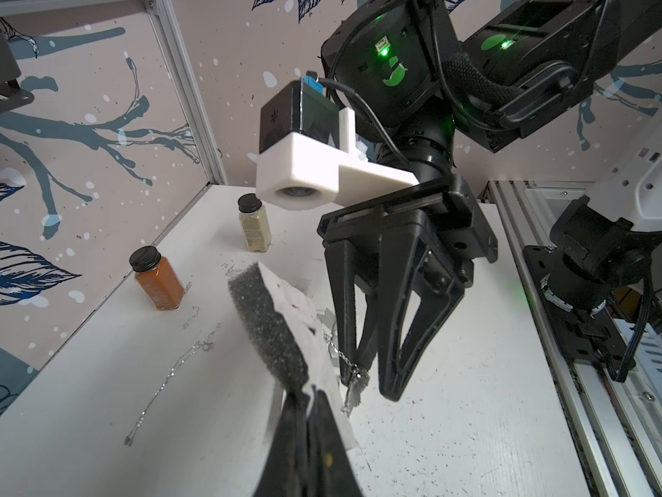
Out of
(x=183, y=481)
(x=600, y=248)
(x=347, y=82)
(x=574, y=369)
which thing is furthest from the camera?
(x=574, y=369)

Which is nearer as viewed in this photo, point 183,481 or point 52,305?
point 183,481

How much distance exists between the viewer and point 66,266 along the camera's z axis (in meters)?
0.448

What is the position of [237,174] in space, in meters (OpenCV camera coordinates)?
(-0.284, -0.207, 0.811)

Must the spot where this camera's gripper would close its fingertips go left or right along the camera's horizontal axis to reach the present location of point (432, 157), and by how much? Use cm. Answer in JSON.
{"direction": "right", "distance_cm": 7.6}

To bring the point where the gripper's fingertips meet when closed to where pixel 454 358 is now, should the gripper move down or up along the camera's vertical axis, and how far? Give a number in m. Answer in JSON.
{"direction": "down", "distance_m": 0.089}

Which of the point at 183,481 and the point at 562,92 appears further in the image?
the point at 183,481

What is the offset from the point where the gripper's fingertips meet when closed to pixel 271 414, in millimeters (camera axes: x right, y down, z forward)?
(-67, 146, 252)

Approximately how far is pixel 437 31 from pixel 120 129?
0.612 metres

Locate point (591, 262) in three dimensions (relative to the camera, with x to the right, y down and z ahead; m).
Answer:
(0.307, 0.015, 0.365)

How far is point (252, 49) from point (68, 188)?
442 millimetres

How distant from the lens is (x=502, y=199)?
0.637m

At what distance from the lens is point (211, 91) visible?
659mm

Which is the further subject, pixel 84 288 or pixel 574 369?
pixel 84 288

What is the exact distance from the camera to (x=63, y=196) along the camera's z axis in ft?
1.428

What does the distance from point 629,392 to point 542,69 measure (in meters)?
0.378

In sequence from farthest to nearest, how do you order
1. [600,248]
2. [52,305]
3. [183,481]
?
1. [52,305]
2. [600,248]
3. [183,481]

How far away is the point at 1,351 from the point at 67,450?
0.190m

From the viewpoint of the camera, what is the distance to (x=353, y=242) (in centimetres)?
17.9

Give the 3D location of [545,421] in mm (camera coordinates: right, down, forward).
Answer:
(239, 182, 343)

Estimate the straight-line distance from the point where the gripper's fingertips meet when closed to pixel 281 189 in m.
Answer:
0.077

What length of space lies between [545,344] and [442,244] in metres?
0.359

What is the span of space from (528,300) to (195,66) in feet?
2.636

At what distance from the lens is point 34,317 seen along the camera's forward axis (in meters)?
0.406

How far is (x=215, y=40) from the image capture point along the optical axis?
584 mm

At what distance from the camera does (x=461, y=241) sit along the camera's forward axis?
0.164 meters

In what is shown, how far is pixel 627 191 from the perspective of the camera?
32.9 cm
